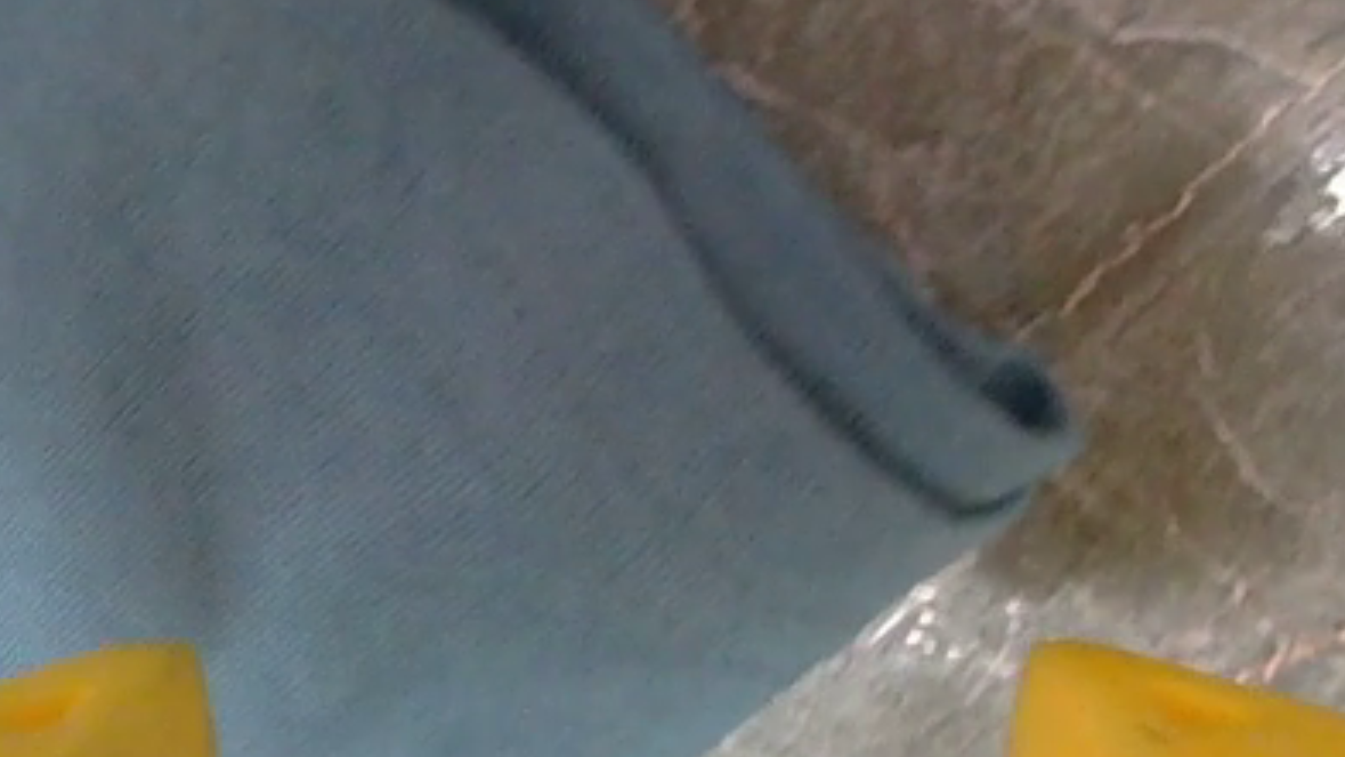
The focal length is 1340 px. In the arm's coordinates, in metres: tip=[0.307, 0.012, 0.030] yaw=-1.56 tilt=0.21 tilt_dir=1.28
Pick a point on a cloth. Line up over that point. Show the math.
Cloth: pixel (94, 186)
Where the gripper would land: (633, 627)
Gap right in the image ≈ -0.040 m
Gap up in the image ≈ 0.032 m
Image right, in the arm's axes = (cos(yaw), sin(yaw)) = (cos(-1.56), sin(-1.56)) = (0.011, -1.000)
Image up, in the arm's axes = (-sin(yaw), cos(yaw)) = (1.000, 0.011)
Move = gap right · image right + gap up · image up = -0.040 · (0.011, -1.000) + 0.032 · (1.000, 0.011) = (0.032, 0.040) m
New position = tip + move = (0.307, 0.012) + (0.032, 0.040) = (0.339, 0.052) m
Distance to move = √(0.032² + 0.040²) = 0.051 m
Lined up to begin with (within 0.02 m)? 0.051 ≥ 0.02, so no
